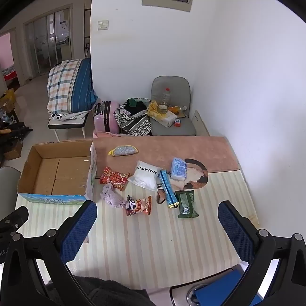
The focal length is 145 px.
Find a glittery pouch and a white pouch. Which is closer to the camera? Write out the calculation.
Glittery pouch: at (123, 150), depth ≈ 65.2 cm
White pouch: at (145, 175), depth ≈ 57.4 cm
Depths: 57.4 < 65.2
Answer: white pouch
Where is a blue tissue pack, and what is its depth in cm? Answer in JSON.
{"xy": [178, 169], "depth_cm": 63.3}
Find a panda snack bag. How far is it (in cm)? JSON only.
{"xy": [138, 204], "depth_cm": 50.9}
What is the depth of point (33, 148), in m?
0.500
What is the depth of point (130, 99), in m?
1.321
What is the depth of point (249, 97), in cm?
60.2
